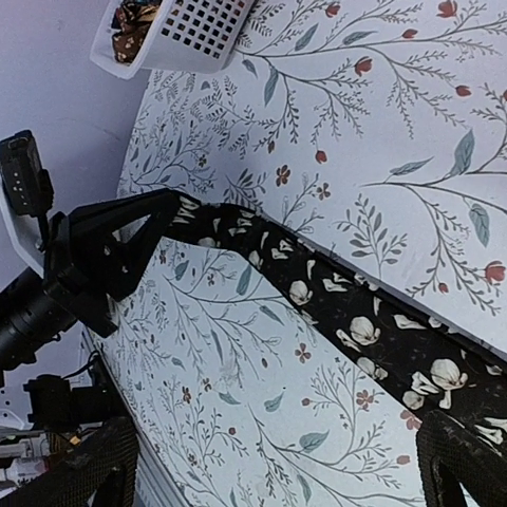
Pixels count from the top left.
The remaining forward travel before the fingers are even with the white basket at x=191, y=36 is 29.6 centimetres.
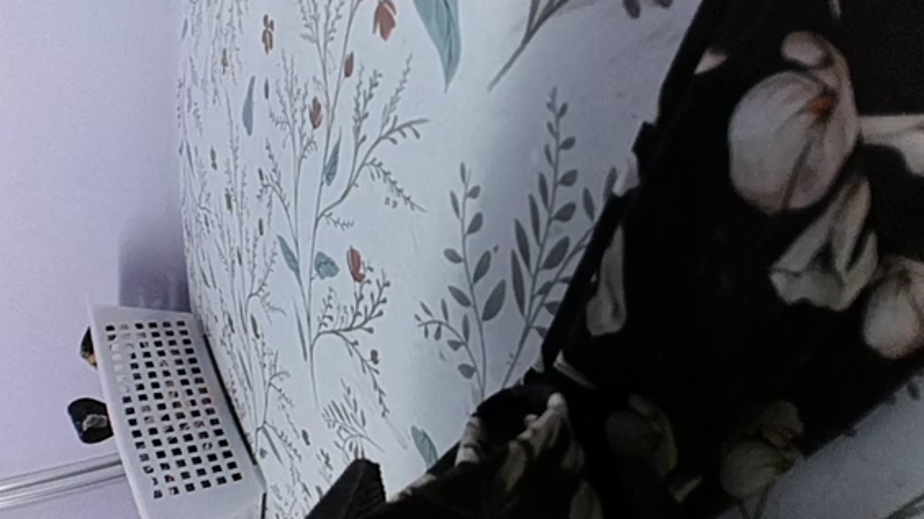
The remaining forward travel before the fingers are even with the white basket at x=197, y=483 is 15.8 centimetres.
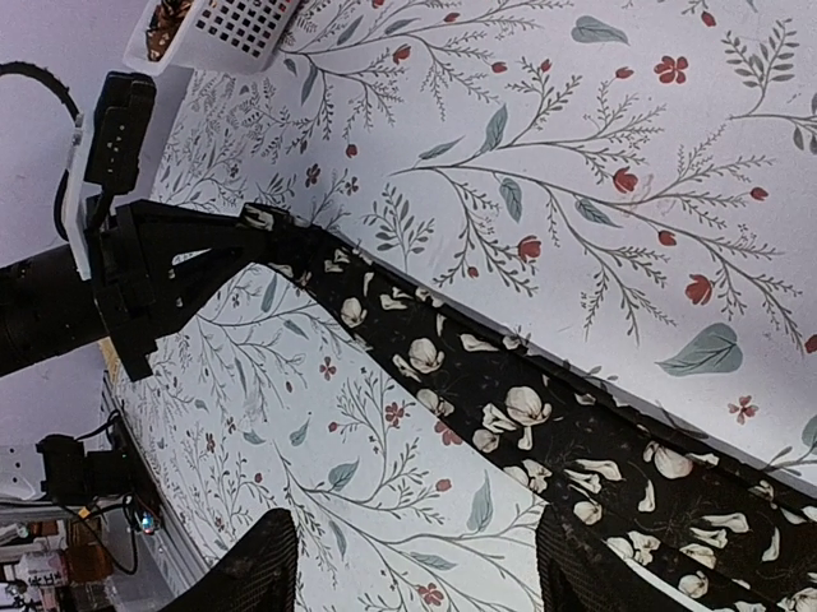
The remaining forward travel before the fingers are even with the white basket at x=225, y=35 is 31.4 centimetres.
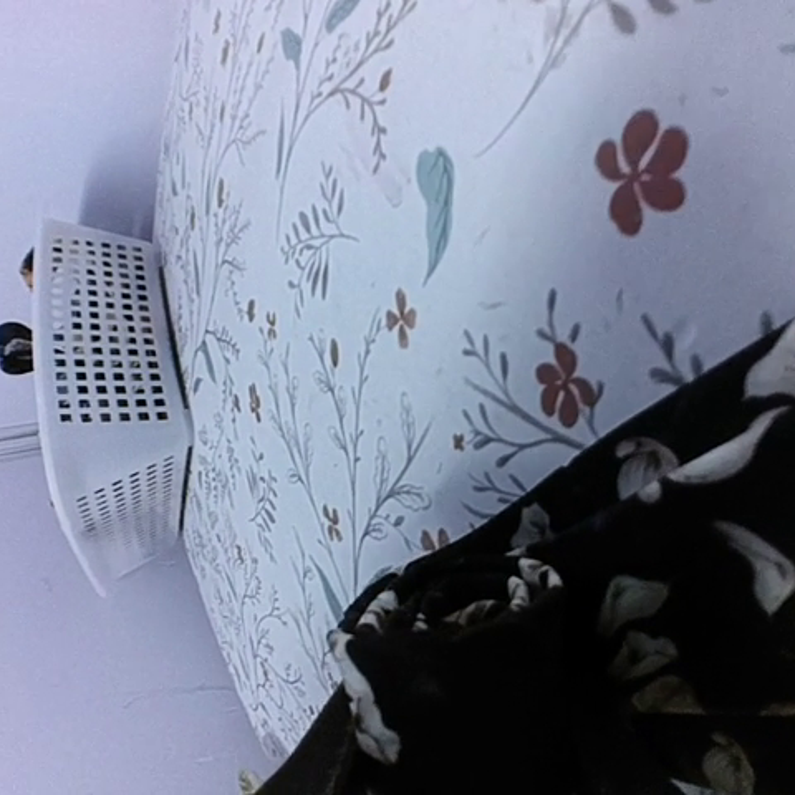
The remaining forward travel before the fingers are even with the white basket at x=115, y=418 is 21.7 centimetres.
